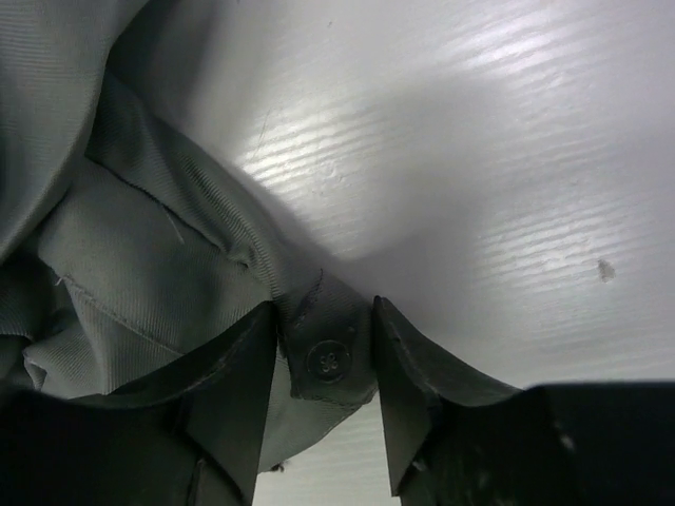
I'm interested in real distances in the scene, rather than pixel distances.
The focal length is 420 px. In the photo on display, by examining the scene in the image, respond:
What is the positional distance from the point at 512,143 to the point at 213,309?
11.5 cm

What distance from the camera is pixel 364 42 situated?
0.126m

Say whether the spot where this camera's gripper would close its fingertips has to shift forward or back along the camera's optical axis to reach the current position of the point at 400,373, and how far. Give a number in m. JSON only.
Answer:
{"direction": "back", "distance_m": 0.064}

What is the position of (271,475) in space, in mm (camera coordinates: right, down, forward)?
(-31, 101, 185)

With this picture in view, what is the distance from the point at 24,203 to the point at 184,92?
2.81 inches

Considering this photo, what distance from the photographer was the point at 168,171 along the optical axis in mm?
148

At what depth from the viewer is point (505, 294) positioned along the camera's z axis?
0.135 meters

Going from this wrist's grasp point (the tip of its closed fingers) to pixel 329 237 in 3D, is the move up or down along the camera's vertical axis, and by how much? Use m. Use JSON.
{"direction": "up", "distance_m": 0.024}

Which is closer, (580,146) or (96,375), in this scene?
(580,146)

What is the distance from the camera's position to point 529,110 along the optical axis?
12.0 cm

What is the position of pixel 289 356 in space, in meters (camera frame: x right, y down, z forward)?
(-0.018, 0.037, 0.145)

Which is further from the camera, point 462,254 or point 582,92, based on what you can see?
point 462,254

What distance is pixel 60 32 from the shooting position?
12.7 centimetres

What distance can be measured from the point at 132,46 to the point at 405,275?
12.1 centimetres

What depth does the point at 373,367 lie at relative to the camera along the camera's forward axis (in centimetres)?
14.4

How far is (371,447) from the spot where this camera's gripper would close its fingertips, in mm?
64

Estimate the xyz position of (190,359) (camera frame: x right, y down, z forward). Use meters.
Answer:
(-0.033, 0.024, 0.091)

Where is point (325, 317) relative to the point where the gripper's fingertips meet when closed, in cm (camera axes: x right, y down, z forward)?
(0.0, 0.3, -0.7)

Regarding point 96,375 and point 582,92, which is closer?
point 582,92

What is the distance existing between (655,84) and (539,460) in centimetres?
12.1

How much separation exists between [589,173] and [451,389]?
8.6cm

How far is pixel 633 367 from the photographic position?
0.131 meters

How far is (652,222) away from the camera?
0.391ft

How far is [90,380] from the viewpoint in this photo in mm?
154

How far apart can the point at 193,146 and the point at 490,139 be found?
0.326 feet
